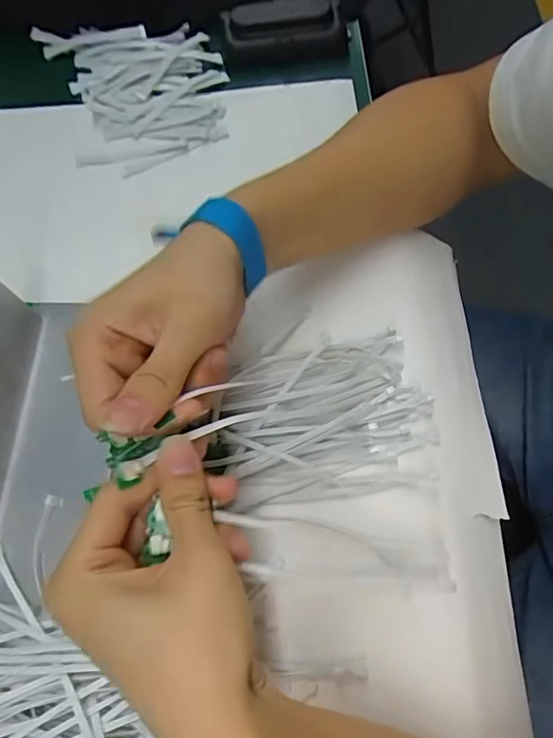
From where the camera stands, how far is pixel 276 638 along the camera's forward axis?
0.267 m

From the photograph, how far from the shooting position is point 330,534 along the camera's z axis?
0.289 meters

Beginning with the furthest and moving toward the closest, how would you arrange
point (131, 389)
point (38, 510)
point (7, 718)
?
1. point (38, 510)
2. point (7, 718)
3. point (131, 389)

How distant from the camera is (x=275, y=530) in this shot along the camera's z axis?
29.3 cm

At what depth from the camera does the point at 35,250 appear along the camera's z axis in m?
0.476

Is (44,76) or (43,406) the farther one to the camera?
(44,76)

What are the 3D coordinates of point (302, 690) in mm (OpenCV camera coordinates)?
(14, 178, 251)

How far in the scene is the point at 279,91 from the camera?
0.455m

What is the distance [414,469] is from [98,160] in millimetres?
353

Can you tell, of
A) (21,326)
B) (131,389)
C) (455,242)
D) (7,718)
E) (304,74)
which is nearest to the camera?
(131,389)

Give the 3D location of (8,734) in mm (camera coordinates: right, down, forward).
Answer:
(-136, 188, 248)

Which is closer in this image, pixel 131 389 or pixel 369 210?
pixel 131 389

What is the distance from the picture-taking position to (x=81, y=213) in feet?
1.495

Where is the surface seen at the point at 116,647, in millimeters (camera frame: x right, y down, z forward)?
(-60, 106, 182)

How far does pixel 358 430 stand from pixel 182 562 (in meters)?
0.147

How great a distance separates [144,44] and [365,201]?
284 mm

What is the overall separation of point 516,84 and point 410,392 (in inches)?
7.98

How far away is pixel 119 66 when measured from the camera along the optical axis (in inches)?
18.86

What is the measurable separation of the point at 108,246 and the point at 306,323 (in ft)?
0.745

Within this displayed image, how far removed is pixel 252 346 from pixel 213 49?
298 mm

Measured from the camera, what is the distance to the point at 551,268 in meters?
0.568

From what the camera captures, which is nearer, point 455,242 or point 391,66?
point 455,242

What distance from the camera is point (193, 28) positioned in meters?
0.489
